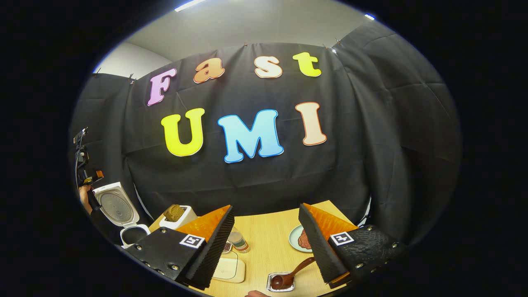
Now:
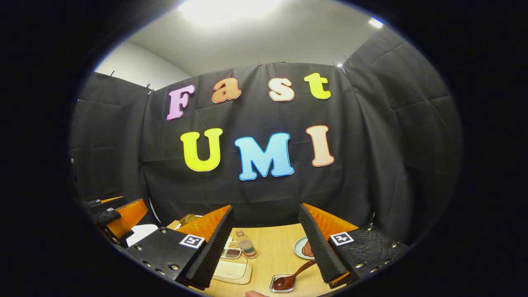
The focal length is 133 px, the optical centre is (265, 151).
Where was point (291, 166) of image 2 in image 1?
[280, 145]
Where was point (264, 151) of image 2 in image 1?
[250, 129]
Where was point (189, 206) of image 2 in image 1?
[176, 196]
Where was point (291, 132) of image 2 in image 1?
[279, 109]
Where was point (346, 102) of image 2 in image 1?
[337, 81]
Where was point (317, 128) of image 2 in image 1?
[307, 105]
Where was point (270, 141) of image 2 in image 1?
[256, 119]
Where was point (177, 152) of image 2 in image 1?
[158, 137]
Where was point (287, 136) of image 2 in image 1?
[275, 113]
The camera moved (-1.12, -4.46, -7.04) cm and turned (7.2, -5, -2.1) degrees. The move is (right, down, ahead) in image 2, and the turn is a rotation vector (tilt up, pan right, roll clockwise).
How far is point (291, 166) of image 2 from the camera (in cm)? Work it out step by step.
Match in image 1: (280, 145)
Lens distortion: small
With the camera's turn undone = (280, 145) rotated by (-7.2, 5, 2.1) degrees = (292, 163)
Disparity in y = 163 - 166 = -3 px, too small to triangulate
Depth ≈ 81.3 cm
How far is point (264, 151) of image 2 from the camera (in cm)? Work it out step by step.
Match in image 1: (250, 129)
Lens distortion: small
With the camera's turn undone = (250, 129) rotated by (-7.2, 5, 2.1) degrees = (262, 146)
Disparity in y = 146 - 151 = -5 px, too small to triangulate
Depth ≈ 83.7 cm
